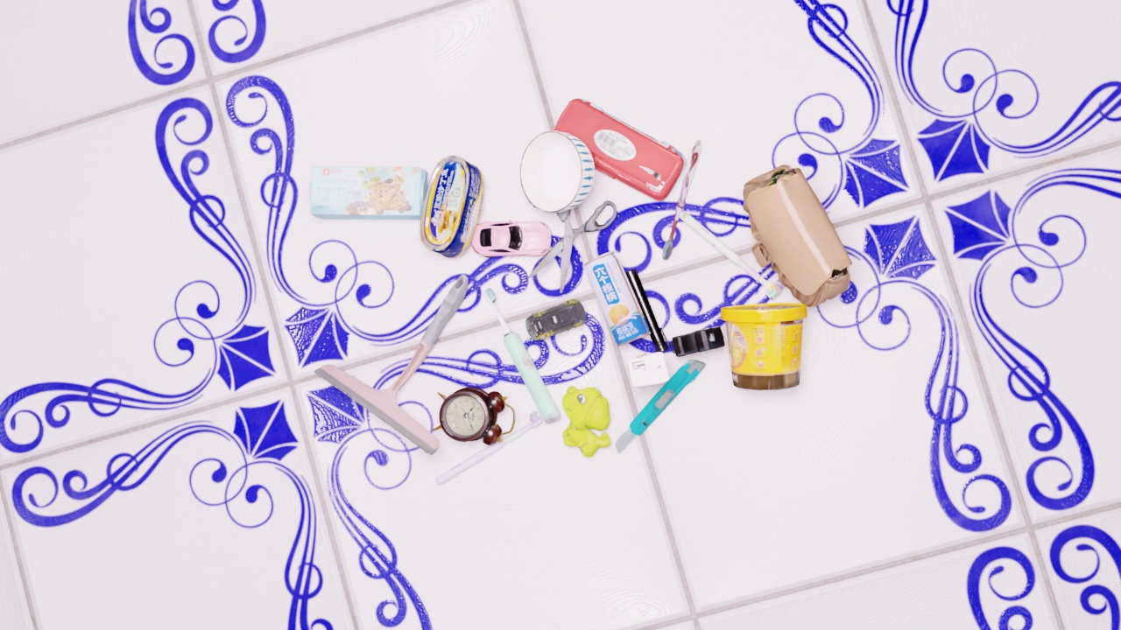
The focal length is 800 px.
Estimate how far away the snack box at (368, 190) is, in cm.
122.3
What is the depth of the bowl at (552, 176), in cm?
117.2
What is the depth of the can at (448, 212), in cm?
120.2
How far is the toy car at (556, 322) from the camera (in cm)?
120.3
